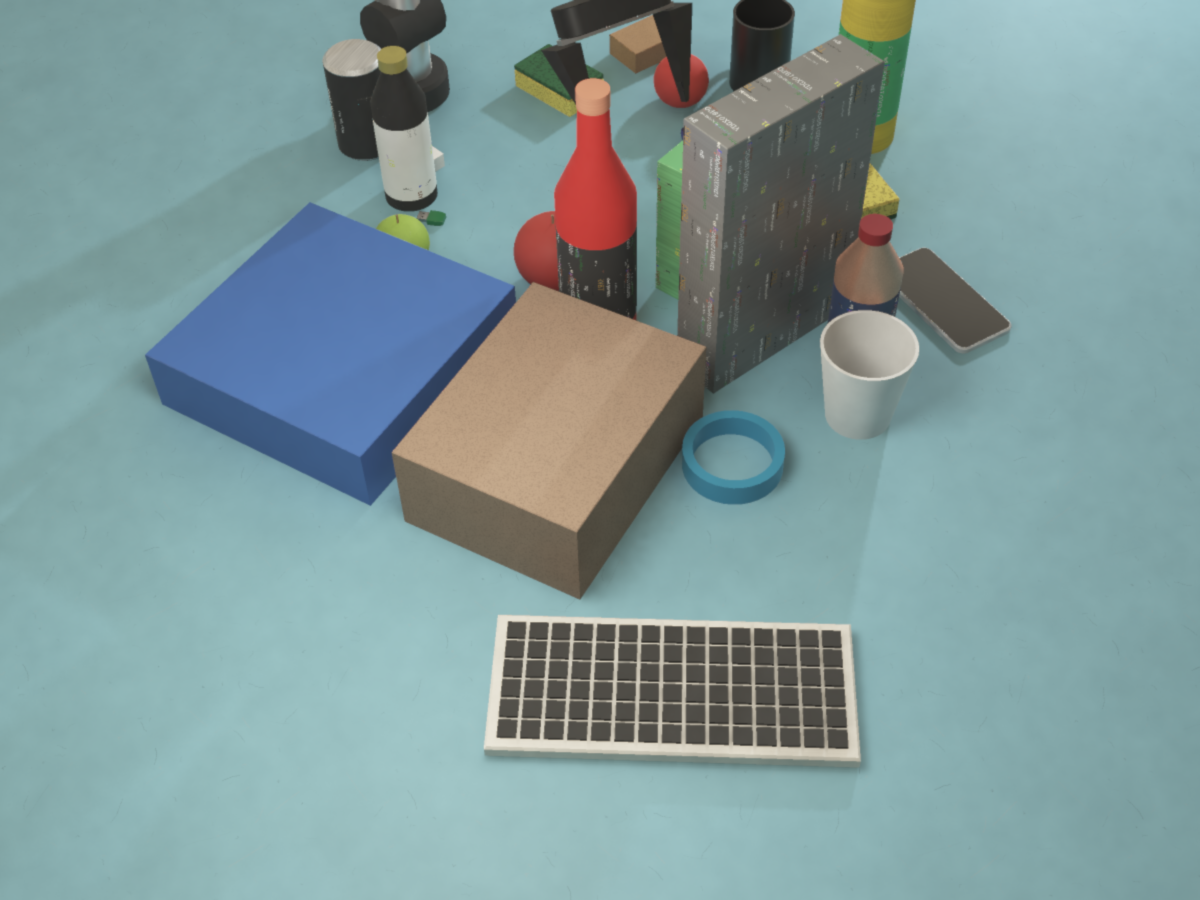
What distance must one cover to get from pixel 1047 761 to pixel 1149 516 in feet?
0.928

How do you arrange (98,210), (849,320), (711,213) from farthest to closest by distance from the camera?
(98,210) → (849,320) → (711,213)

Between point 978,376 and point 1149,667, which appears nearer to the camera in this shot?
point 1149,667

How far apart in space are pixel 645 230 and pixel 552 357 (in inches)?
12.31

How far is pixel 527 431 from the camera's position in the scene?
1.328 metres

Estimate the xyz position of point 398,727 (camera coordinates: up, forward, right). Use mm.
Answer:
(-228, 1253, -166)

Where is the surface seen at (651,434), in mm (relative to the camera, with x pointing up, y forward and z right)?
(14, 1341, 45)

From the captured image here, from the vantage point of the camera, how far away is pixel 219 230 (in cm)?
165.5

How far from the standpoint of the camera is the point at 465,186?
5.562ft

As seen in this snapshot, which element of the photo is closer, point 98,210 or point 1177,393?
point 1177,393

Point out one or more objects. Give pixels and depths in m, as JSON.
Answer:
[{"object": "box", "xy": [328, 347], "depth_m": 1.437}, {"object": "plug", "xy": [432, 217], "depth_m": 1.651}]

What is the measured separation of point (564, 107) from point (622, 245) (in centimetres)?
41.6

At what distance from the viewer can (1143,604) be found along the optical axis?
1.319 metres

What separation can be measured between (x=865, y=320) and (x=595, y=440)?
29.5 centimetres

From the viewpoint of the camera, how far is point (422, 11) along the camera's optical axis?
1.705 meters

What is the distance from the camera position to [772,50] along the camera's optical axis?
173.6cm

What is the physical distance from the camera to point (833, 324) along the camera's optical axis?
1.413m

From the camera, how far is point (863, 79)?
1.328 m
